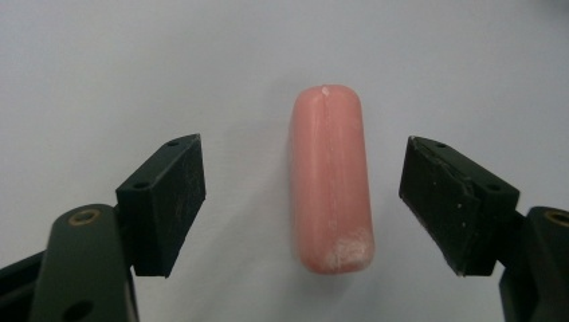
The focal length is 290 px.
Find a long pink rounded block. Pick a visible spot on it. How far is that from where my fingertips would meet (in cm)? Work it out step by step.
Where the fingertips would meet: pixel (310, 166), depth ≈ 11.2 cm
Long pink rounded block: pixel (329, 181), depth ≈ 11.5 cm
Ahead = object depth - fingertip depth = 11.5 - 11.2 = 0.3 cm
Right of the fingertips ≈ 0.8 cm
Down from the fingertips ≈ 0.6 cm
Total distance = √(ahead² + right² + down²) = √(0.3² + 0.8² + 0.6²) = 1.0 cm
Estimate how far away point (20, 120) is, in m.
0.171
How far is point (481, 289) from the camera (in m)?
0.158
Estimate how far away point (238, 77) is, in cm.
18.3
